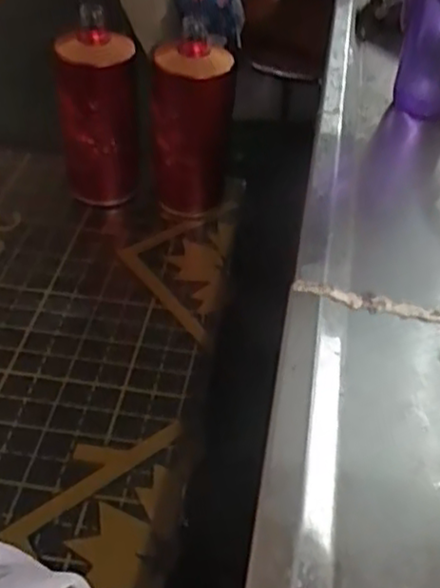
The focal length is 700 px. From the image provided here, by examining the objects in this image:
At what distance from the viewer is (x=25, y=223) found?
778 mm

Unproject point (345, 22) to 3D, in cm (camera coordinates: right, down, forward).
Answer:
(16.3, -35.2, 90.1)

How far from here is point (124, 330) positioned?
2.181 ft

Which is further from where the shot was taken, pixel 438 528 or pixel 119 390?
pixel 119 390

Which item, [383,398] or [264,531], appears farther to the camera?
[383,398]

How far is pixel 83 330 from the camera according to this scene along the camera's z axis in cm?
66.4

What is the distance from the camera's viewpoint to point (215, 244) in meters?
0.753

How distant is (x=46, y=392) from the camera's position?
61.3cm

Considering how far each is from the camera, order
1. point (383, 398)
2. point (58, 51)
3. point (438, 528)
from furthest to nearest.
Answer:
1. point (58, 51)
2. point (383, 398)
3. point (438, 528)

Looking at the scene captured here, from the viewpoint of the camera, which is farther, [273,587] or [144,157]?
[144,157]

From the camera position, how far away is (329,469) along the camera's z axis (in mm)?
418

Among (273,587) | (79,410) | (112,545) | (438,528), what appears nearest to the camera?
(273,587)

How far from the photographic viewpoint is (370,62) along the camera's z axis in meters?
0.858

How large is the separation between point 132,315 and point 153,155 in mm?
194

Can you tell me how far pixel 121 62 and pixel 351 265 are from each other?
0.330 meters

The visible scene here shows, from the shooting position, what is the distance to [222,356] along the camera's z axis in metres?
0.654

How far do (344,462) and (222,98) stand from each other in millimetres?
425

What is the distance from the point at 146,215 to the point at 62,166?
108mm

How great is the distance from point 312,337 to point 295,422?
0.081 m

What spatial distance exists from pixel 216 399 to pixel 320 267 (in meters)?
0.155

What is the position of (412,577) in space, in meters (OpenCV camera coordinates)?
(0.105, 0.154, 0.383)

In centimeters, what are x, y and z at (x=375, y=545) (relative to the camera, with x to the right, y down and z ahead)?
(8.7, 14.0, 39.3)

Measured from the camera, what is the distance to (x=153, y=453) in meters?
0.572
